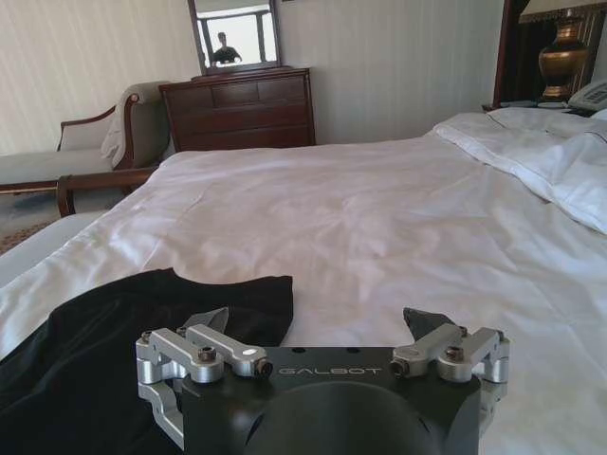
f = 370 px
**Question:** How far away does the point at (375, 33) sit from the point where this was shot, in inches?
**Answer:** Maybe 120.0 inches.

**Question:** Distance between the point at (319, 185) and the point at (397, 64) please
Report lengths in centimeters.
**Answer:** Best guess: 262.2 centimeters.

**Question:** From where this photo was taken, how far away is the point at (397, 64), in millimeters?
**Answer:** 3142 millimeters, roughly.

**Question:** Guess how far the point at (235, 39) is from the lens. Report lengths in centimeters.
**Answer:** I'd say 307.4 centimeters.

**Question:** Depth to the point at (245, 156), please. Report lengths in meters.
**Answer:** The point at (245, 156) sits about 1.349 meters away.

